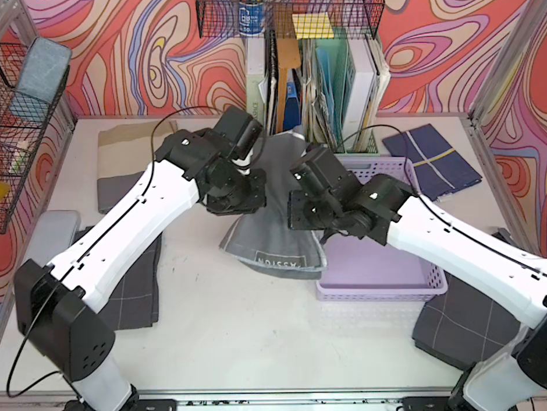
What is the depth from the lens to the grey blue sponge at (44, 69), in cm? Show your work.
Edge pixels: (35, 97), (54, 41)
Actual span ≈ 11.5 cm
Span in pixels = √((54 − 35)² + (97 − 41)²) = 59 px
Focal length ≈ 430 px
Depth = focal length × actual span / span in pixels = 430 × 11.5 / 59 = 83.8 cm
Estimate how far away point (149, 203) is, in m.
0.495
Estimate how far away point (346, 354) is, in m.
0.828
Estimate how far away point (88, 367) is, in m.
0.465
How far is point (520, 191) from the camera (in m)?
1.086
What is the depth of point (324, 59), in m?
0.967
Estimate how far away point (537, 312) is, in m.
0.434
